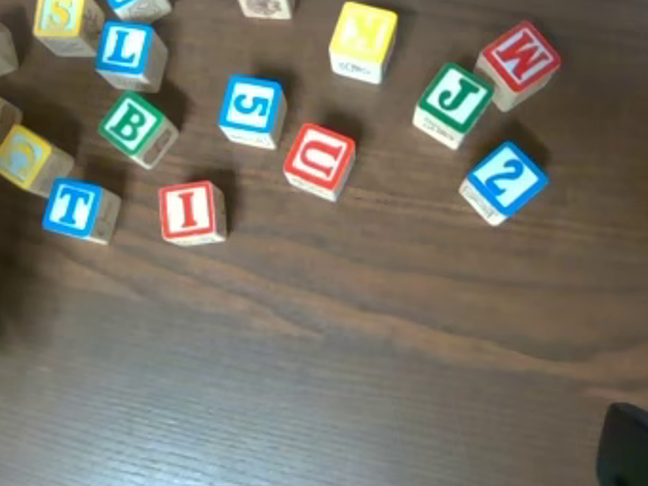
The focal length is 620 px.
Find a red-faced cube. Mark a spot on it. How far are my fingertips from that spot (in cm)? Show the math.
Where the fingertips would meet: pixel (262, 475), depth ≈ 9.5 cm
Red-faced cube: pixel (190, 207), depth ≈ 33.6 cm
Forward = object depth - fingertip depth = 33.6 - 9.5 = 24.1 cm
Right of the fingertips ≈ -3.9 cm
Down from the fingertips ≈ -5.7 cm
Total distance = sqrt(forward^2 + right^2 + down^2) = sqrt(24.1^2 + (-3.9)^2 + (-5.7)^2) = 25.1 cm
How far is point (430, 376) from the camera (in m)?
0.334
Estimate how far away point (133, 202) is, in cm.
37.4
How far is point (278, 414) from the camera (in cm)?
34.5
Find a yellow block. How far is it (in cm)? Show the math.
Location: (365, 33)
Edge pixels: (336, 25), (393, 40)
Size in the image = sqrt((393 - 336)^2 + (40 - 25)^2) = 59 px
Actual size ≈ 3.2 cm
Depth = focal length * actual size / size in the image = 620 * 3.2 / 59 = 33.6 cm
